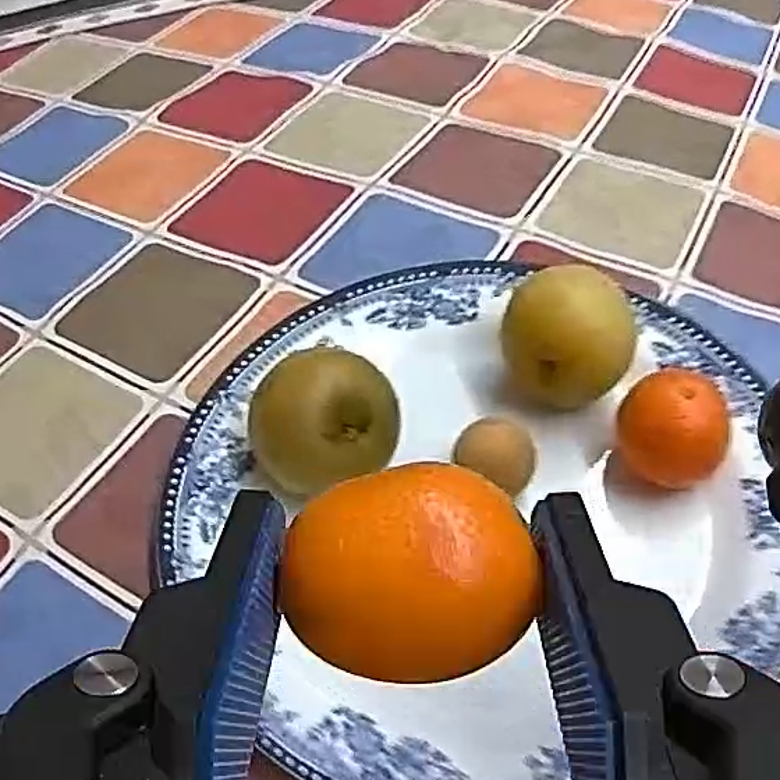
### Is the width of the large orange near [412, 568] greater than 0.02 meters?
Yes

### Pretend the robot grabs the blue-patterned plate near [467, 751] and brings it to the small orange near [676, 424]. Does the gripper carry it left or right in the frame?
right

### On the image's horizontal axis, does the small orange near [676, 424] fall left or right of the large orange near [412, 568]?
right

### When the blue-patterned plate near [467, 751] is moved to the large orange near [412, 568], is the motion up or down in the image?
up

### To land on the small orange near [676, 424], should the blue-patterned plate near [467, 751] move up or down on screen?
up

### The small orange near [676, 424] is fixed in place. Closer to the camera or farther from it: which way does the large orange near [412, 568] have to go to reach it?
farther

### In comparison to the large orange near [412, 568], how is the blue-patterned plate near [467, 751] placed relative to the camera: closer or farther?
farther

